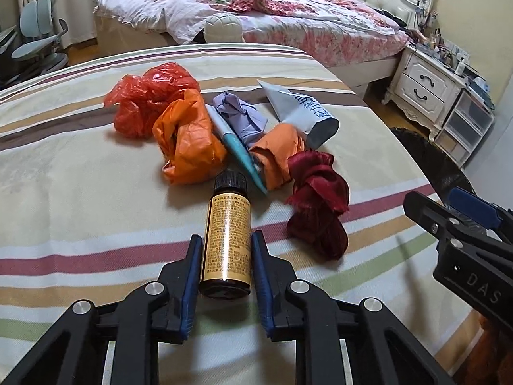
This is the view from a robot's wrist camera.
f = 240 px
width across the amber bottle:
21 mm
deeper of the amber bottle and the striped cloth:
The striped cloth
